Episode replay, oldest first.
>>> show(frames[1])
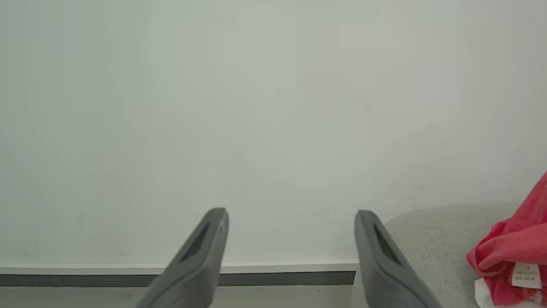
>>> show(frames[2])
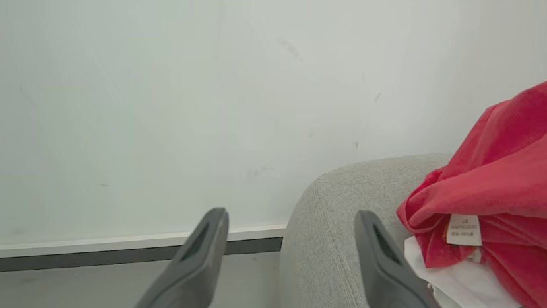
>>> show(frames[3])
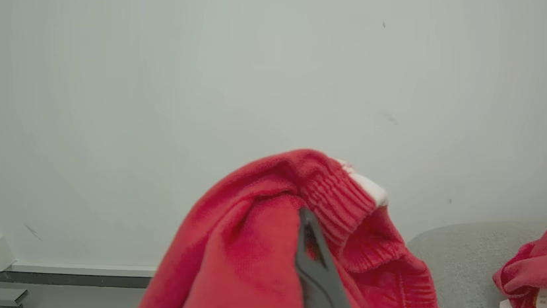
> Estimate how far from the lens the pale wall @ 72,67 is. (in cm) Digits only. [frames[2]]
53
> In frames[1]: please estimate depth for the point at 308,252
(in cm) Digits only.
72
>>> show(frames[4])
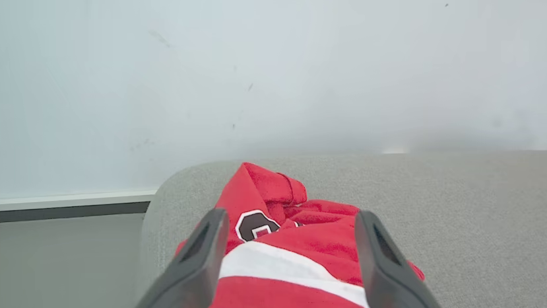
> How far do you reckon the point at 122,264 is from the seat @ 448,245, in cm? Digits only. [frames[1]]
73
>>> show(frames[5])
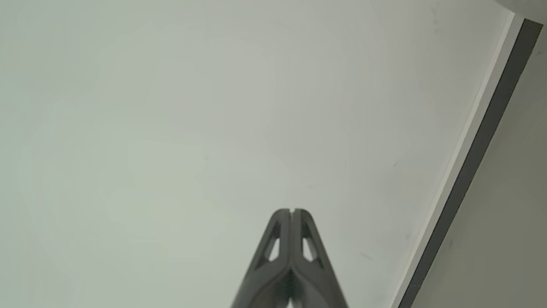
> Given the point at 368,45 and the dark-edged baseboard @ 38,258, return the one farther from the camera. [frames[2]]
dark-edged baseboard @ 38,258
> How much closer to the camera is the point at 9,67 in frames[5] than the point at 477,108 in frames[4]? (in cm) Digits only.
11
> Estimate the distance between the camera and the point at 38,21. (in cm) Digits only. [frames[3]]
66
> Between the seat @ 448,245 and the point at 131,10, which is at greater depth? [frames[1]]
point at 131,10
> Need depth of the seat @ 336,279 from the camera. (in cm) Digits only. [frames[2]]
24
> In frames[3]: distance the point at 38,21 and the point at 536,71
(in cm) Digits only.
90
